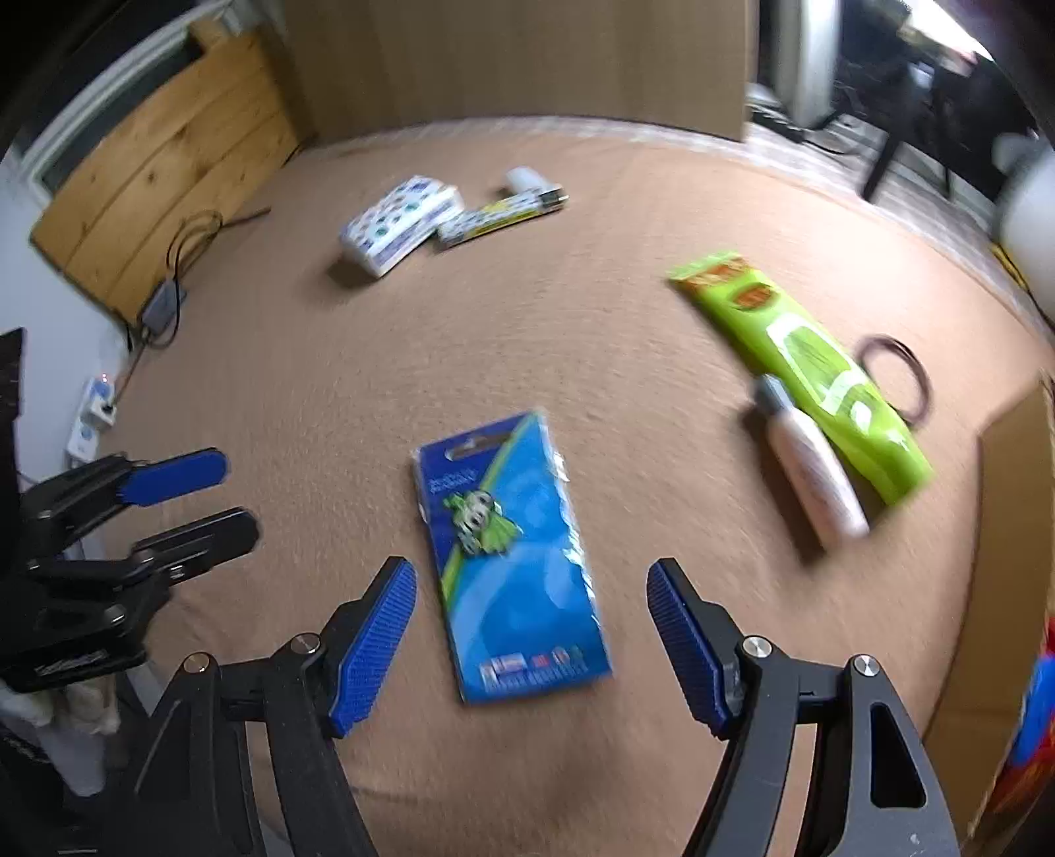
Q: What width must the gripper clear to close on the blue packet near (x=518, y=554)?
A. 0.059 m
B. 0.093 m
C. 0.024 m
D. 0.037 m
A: A. 0.059 m
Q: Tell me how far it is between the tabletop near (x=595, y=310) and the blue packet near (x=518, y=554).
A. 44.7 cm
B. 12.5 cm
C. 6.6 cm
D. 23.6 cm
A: B. 12.5 cm
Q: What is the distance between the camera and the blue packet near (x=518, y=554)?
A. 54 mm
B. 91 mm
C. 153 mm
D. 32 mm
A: C. 153 mm
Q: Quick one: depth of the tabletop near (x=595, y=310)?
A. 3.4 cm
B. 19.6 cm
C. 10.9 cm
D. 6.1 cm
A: B. 19.6 cm
